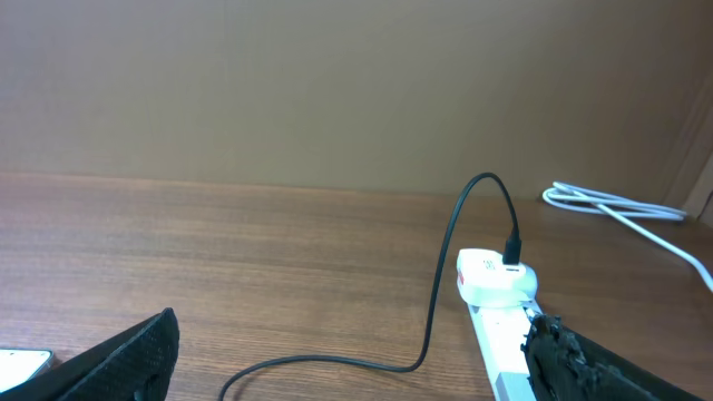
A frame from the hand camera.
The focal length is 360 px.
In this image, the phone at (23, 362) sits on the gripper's left.
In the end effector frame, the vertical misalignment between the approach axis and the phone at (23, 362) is 168 mm down.
